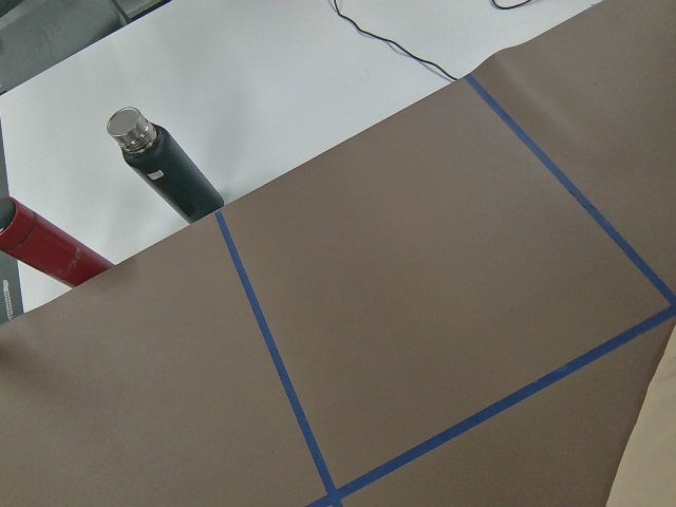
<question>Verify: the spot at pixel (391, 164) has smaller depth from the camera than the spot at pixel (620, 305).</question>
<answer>no</answer>
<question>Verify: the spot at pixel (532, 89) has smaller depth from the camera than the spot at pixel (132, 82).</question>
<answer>yes</answer>
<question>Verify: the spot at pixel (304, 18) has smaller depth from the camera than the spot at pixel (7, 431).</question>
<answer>no</answer>
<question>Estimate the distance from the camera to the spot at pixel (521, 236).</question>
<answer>That's 56.9 centimetres.</answer>
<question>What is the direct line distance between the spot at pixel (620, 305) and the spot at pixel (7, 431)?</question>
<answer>The distance is about 73.7 centimetres.</answer>
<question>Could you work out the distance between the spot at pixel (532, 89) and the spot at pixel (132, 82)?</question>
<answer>I'd say 78.6 centimetres.</answer>
